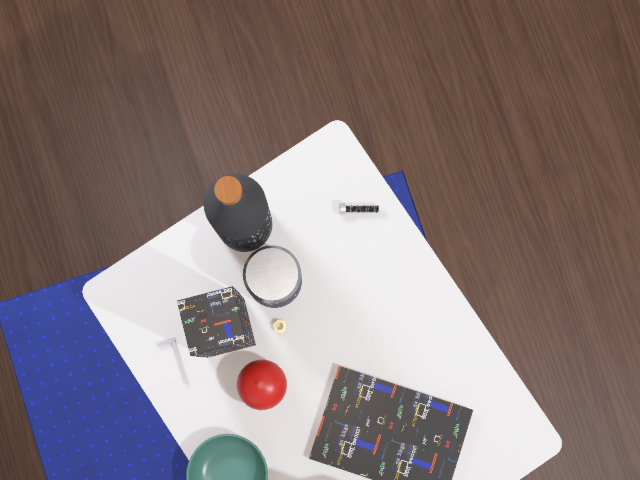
How far apart are the bolt near (356, 208) and the book near (389, 430) in real space, point to point, in metres?
Answer:
My estimate is 0.30 m.
How far apart are pixel (243, 86) and the box near (216, 323) in real space, point to point, in metres?
Answer:
My estimate is 1.21 m.
How far apart are pixel (404, 462) and pixel (626, 10) in real space, point to point, in metres?
Answer:
My estimate is 1.37 m.
How far apart are pixel (14, 11) and the can near (272, 276) in real space, point to point, in metres?
Answer:
My estimate is 1.31 m.
How far apart are pixel (399, 393) and pixel (284, 385) in real space, point to point, in metres?
Answer:
My estimate is 0.16 m.
